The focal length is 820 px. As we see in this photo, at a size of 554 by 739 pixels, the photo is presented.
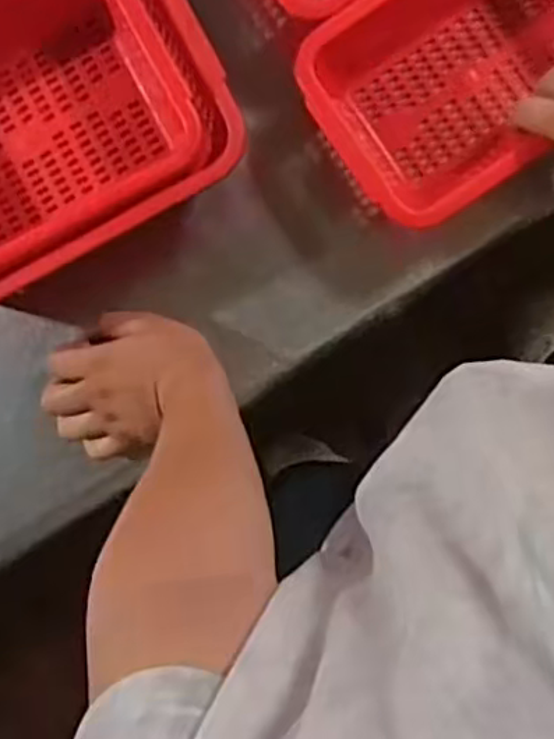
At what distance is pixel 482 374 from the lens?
46.8 centimetres

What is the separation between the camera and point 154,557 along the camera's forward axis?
424 mm

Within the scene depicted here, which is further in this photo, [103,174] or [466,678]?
[103,174]

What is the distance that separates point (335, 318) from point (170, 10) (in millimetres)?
261

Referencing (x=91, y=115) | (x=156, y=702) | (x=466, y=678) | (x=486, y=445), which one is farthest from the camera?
(x=91, y=115)

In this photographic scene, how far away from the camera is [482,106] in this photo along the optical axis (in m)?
0.623

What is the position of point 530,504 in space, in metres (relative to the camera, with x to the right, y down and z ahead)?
(0.095, 0.050, 0.312)

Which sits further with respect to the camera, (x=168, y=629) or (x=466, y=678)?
(x=168, y=629)

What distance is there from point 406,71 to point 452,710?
507 mm

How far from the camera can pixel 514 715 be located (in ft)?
0.774

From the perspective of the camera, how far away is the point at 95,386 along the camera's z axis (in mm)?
626

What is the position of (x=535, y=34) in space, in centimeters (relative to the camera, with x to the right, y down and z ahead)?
(19.5, -25.4, 60.9)

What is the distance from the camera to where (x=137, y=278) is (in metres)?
0.636

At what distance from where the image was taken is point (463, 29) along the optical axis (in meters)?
0.615

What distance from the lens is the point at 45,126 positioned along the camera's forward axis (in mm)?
632

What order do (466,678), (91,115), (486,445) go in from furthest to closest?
(91,115)
(486,445)
(466,678)

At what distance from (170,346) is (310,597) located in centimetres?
26.5

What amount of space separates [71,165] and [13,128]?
5.6 cm

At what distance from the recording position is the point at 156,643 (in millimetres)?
393

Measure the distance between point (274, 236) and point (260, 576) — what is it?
306mm

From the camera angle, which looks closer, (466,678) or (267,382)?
(466,678)

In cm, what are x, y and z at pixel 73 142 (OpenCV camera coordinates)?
(-16.0, -17.9, 63.3)

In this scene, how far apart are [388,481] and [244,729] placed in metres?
0.192
